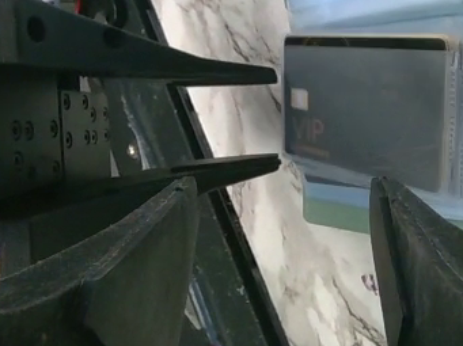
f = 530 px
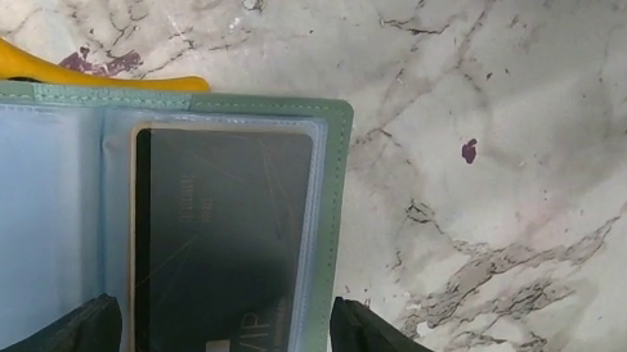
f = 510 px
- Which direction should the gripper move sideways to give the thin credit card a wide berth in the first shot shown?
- Left
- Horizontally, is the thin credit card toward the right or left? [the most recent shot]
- Left
